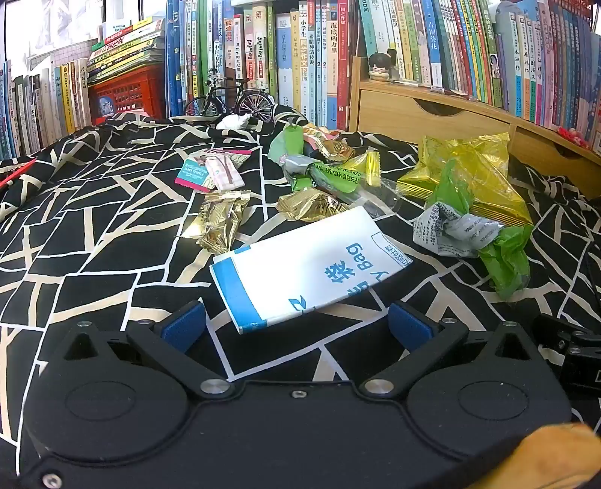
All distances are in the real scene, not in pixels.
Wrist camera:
Between point column 342, row 271 and point column 265, row 247, what's the distance? Tell me briefly.
Answer:
5.2 cm
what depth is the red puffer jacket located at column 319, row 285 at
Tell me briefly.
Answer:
I don't see a red puffer jacket.
Compute the depth of the crumpled green wrapper located at column 500, row 256 in camera coordinates. Tell me briefly.
Answer:
15.3 cm.
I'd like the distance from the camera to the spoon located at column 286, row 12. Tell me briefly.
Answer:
I can't find the spoon in this picture.
What is the depth value of the black patterned cloth located at column 94, row 241? Tell me briefly.
Answer:
About 20.2 cm from the camera.
Give a pixel on a gold foil wrapper, and its distance along the optical axis in cm.
Answer:
column 222, row 222, 18.4 cm
